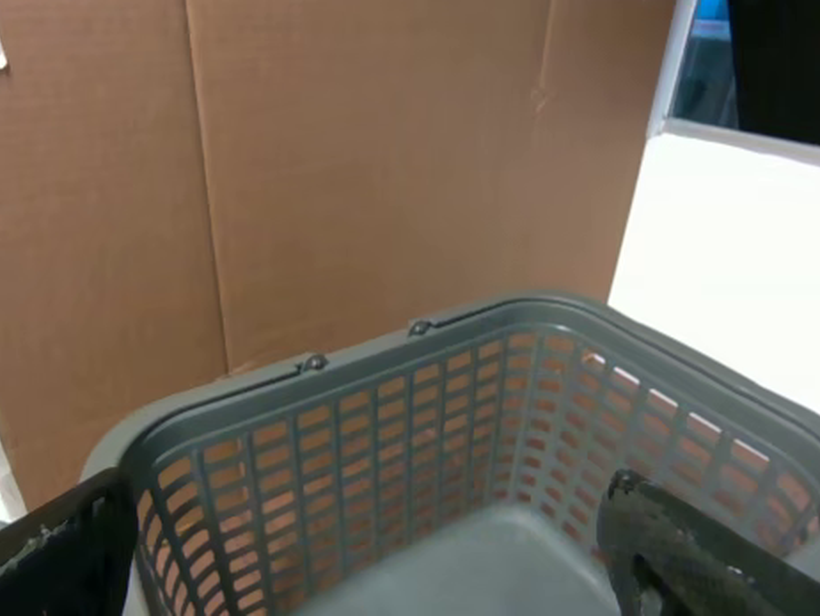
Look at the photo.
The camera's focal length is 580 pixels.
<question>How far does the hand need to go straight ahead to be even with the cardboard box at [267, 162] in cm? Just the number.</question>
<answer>40.7</answer>
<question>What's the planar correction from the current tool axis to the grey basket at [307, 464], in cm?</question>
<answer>left 4.4, down 24.1</answer>
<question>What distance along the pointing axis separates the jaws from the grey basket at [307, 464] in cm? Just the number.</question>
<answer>27.4</answer>
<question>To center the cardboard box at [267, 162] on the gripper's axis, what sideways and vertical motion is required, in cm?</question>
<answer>left 8.1, down 3.8</answer>
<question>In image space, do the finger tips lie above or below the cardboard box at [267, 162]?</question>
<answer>below</answer>
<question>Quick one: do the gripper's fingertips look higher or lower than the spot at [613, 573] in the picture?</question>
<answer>higher</answer>
